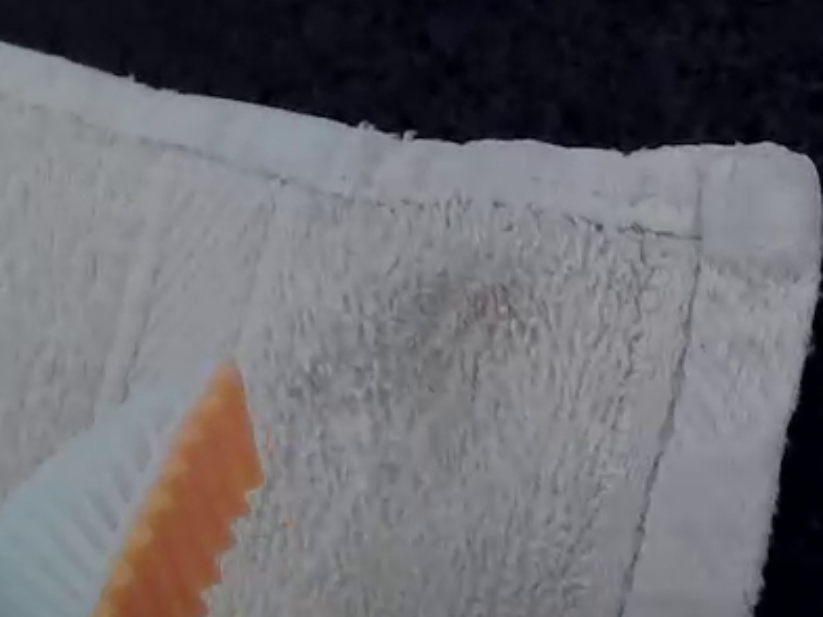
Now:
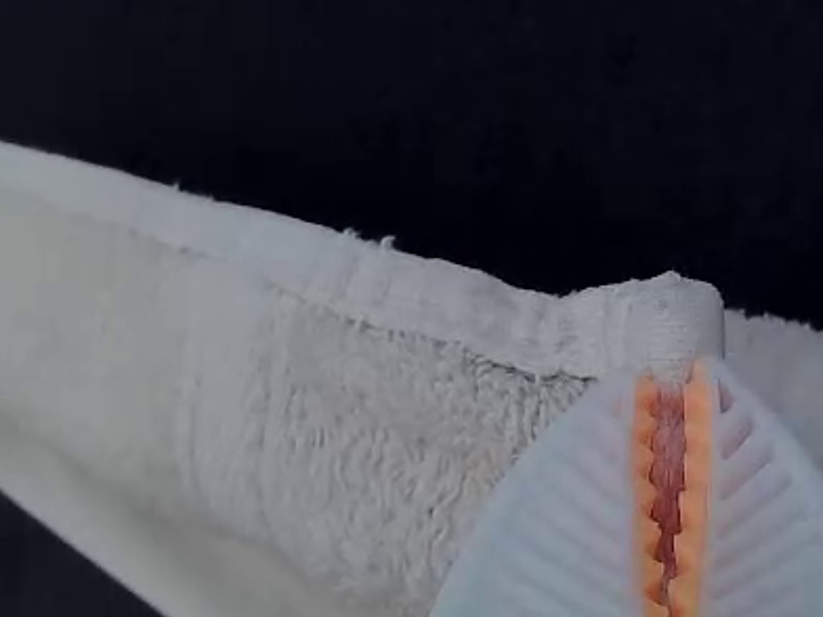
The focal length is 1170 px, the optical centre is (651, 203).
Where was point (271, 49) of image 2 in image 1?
out of view
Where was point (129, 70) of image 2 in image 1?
out of view
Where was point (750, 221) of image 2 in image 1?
out of view
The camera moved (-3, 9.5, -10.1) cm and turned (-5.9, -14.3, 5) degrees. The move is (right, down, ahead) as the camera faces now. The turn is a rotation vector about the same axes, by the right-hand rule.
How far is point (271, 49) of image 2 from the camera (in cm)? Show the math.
Match in image 1: out of view, so can't triangulate
Estimated depth ≈ 30.7 cm
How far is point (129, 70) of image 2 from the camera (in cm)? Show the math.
Match in image 1: out of view, so can't triangulate
Estimated depth ≈ 34.2 cm
